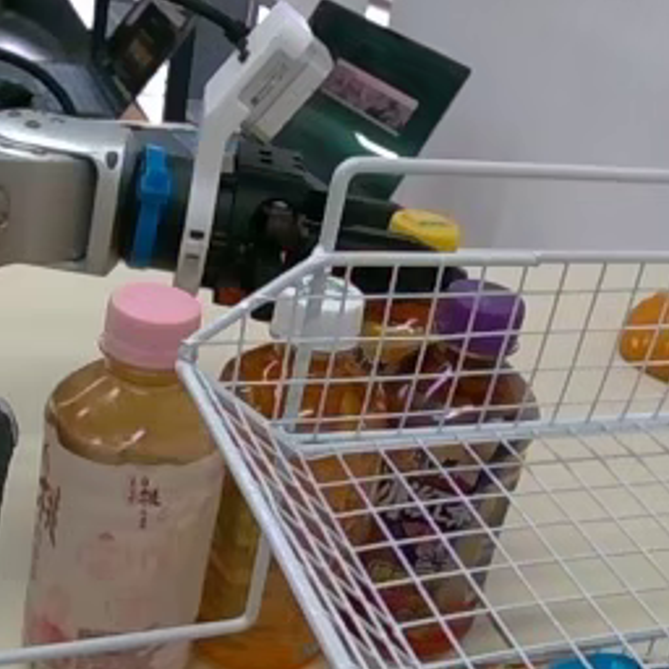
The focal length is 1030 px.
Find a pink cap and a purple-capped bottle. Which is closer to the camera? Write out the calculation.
Pink cap: pixel (152, 317), depth ≈ 31.9 cm
Purple-capped bottle: pixel (448, 492), depth ≈ 36.5 cm
Compare the depths: 31.9 < 36.5
Closer: pink cap
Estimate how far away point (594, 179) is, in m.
0.256
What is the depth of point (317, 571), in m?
0.203
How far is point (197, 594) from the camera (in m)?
0.365
